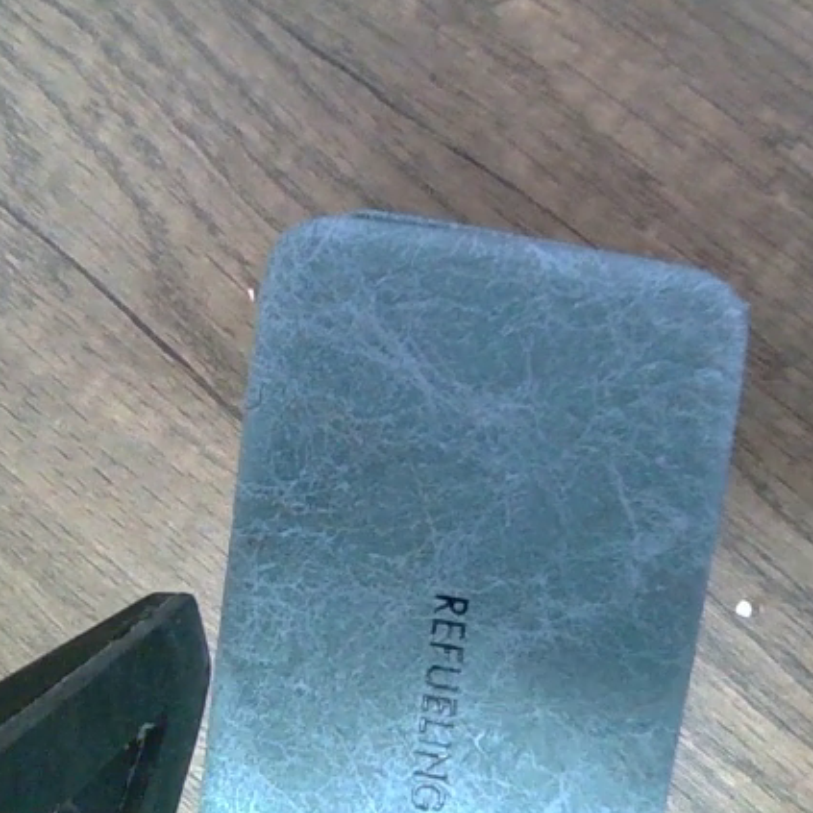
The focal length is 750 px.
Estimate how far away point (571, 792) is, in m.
0.101
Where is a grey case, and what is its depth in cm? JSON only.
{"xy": [487, 446], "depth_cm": 9.8}
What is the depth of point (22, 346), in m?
0.140
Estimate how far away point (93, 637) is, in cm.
7.9
